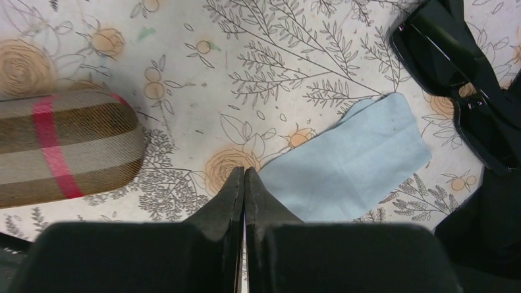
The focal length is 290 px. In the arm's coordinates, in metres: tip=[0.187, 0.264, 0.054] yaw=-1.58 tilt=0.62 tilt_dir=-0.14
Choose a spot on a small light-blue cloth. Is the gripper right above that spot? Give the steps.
Small light-blue cloth: pixel (330, 179)
Spot straight below the gripper: (239, 145)
Error right in the picture ≈ 0.066 m
Error up in the picture ≈ -0.028 m
Picture right, in the arm's axes = (cos(yaw), sin(yaw)) = (cos(-1.58), sin(-1.58)) = (-0.009, -1.000)
Picture up, in the arm's axes = (-sin(yaw), cos(yaw)) = (1.000, -0.009)
Move = error right × picture right + error up × picture up = 0.066 × (-0.009, -1.000) + (-0.028) × (1.000, -0.009) = (-0.029, -0.066) m
Goal = tip + move = (0.187, 0.264) + (-0.029, -0.066) = (0.158, 0.198) m
Length of the move = √((-0.029)² + (-0.066)²) = 0.072 m
Lined up (within 0.02 m)? 0.072 ≥ 0.02, so no
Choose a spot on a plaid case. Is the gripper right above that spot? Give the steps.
Plaid case: pixel (54, 146)
Spot straight below the gripper: (239, 145)
Error right in the picture ≈ -0.100 m
Error up in the picture ≈ 0.014 m
Picture right, in the arm's axes = (cos(yaw), sin(yaw)) = (cos(-1.58), sin(-1.58)) = (-0.009, -1.000)
Picture up, in the arm's axes = (-sin(yaw), cos(yaw)) = (1.000, -0.009)
Move = error right × picture right + error up × picture up = -0.100 × (-0.009, -1.000) + 0.014 × (1.000, -0.009) = (0.015, 0.100) m
Goal = tip + move = (0.187, 0.264) + (0.015, 0.100) = (0.202, 0.364) m
Length of the move = √(0.015² + 0.100²) = 0.101 m
Lined up (within 0.02 m)? 0.101 ≥ 0.02, so no
